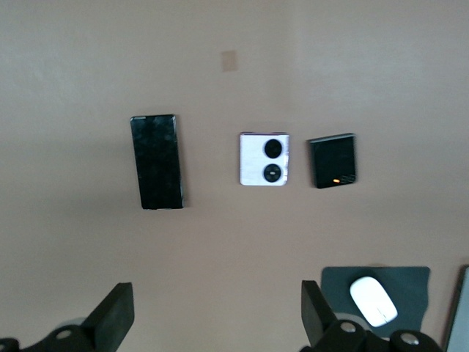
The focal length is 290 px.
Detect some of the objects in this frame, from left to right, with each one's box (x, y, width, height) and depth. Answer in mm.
1. black smartphone: [130, 114, 53, 96]; 455 mm
2. black square device: [308, 133, 49, 55]; 460 mm
3. dark mouse pad: [321, 267, 109, 70]; 532 mm
4. white computer mouse: [350, 276, 48, 51]; 515 mm

